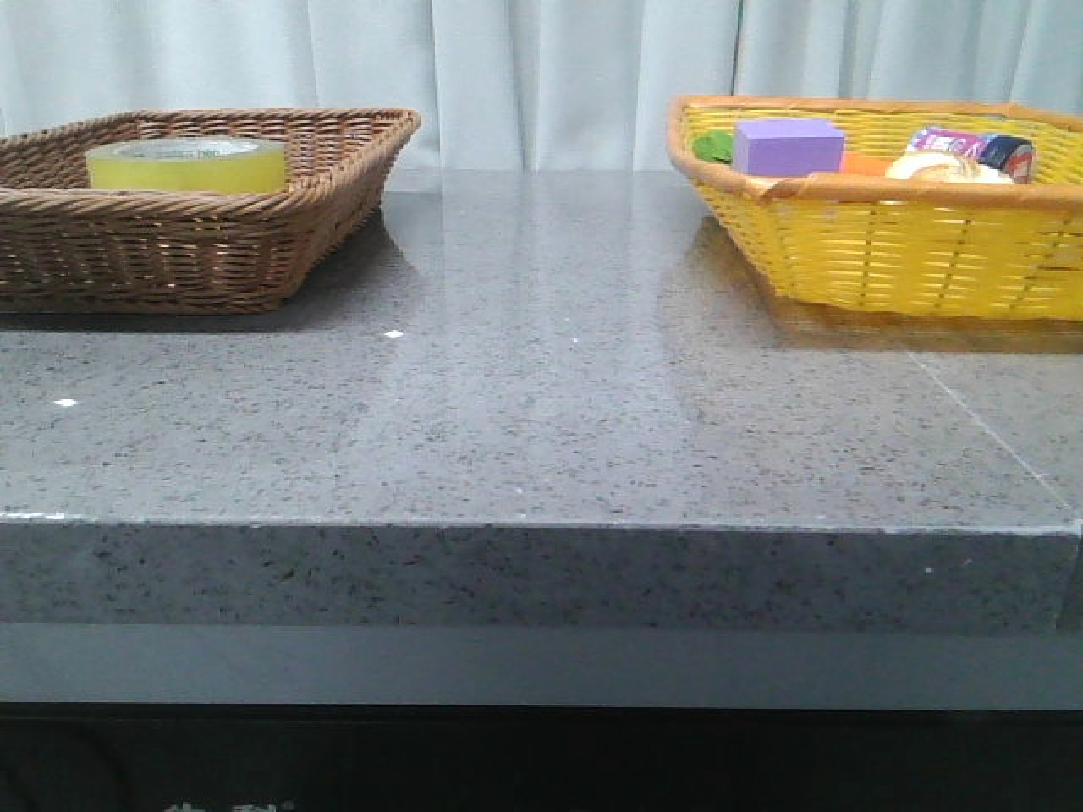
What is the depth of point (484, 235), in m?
0.855
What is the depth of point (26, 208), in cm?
36.3
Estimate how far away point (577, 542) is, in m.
0.252
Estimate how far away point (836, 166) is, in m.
0.534
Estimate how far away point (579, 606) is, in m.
0.261
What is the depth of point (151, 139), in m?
0.660
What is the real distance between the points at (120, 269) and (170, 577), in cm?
19.8
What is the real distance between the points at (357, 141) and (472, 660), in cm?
49.9
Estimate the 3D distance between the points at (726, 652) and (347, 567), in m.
0.135
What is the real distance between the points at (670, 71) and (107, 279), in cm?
57.7
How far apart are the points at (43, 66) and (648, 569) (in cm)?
84.3
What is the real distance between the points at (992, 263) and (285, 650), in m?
0.323
